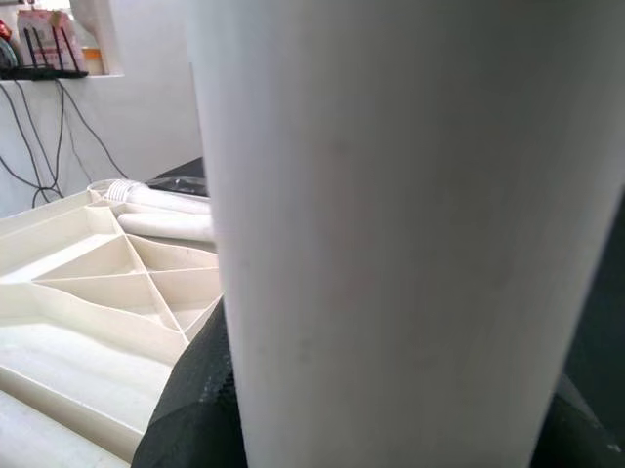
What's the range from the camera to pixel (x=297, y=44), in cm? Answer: 4.0cm
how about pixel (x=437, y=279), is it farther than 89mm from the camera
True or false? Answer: false
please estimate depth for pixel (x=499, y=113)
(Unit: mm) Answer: 41mm
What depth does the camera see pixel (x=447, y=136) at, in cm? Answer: 4.2cm
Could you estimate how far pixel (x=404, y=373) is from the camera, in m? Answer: 0.054m
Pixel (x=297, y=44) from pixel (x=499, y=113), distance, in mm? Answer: 22mm
